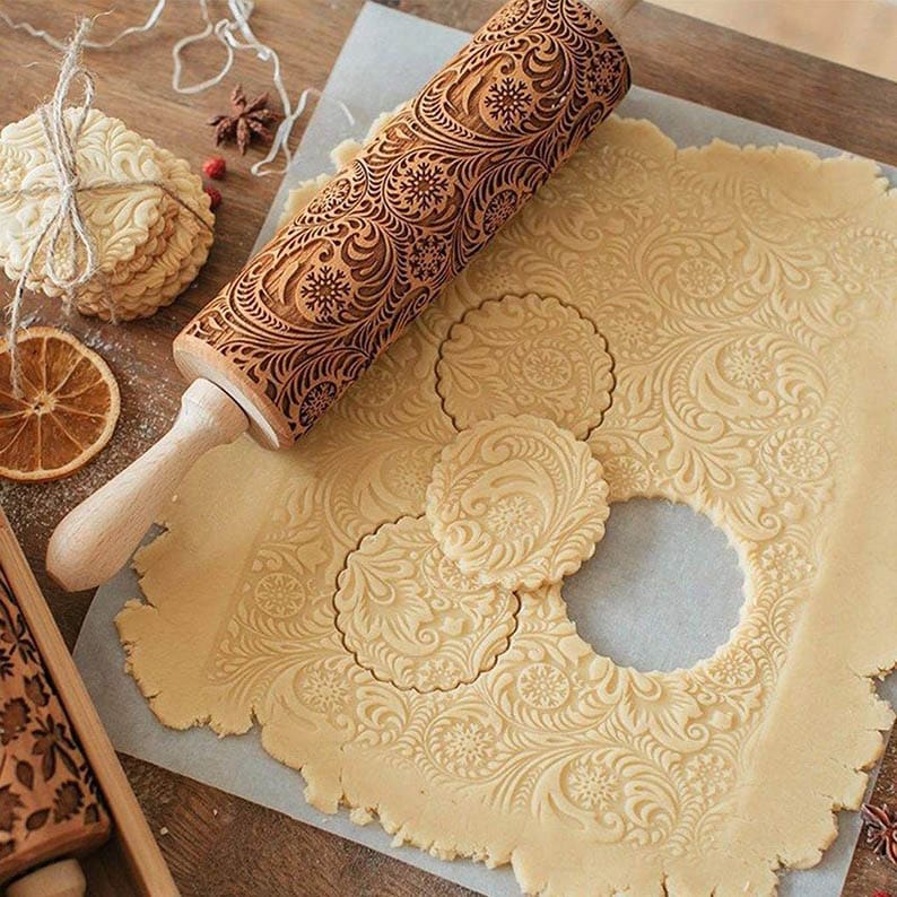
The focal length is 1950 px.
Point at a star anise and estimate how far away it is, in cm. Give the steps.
Pixel: (245, 121)
Opposite edges: (215, 135), (272, 110)
Apparent size = sqrt((272 - 215)**2 + (135 - 110)**2) = 62 px
Real size ~ 2.8 cm
Distance = focal length * real size / apparent size = 1950 * 2.8 / 62 = 88.1 cm
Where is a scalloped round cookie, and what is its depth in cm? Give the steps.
Pixel: (517, 501)
Opposite edges: (427, 489), (606, 516)
Apparent size = sqrt((606 - 427)**2 + (516 - 489)**2) = 181 px
Real size ~ 7.5 cm
Distance = focal length * real size / apparent size = 1950 * 7.5 / 181 = 80.8 cm
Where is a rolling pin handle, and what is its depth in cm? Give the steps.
Pixel: (139, 490)
Opposite edges: (58, 581), (227, 395)
Apparent size = sqrt((227 - 58)**2 + (581 - 395)**2) = 251 px
Real size ~ 9.8 cm
Distance = focal length * real size / apparent size = 1950 * 9.8 / 251 = 76.1 cm
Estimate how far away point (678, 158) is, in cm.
86.5
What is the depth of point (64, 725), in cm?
72.8
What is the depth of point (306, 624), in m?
0.792
